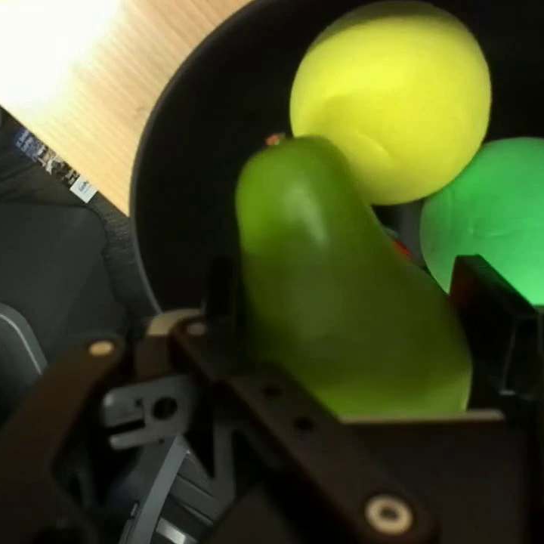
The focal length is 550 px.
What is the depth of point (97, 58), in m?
0.22
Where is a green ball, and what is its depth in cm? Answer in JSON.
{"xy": [523, 220], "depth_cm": 17.0}
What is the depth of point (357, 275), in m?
0.14
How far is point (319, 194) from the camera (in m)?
0.14
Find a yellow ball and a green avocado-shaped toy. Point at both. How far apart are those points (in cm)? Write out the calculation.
Yellow ball: pixel (394, 99), depth ≈ 14.8 cm
Green avocado-shaped toy: pixel (336, 279), depth ≈ 13.9 cm
Gap in the image plane ≈ 5.1 cm
Depth gap = 14.8 − 13.9 = 0.9 cm
Total distance = √(gap in the image plane² + depth gap²) = √(5.1² + 0.9²) = 5.2 cm
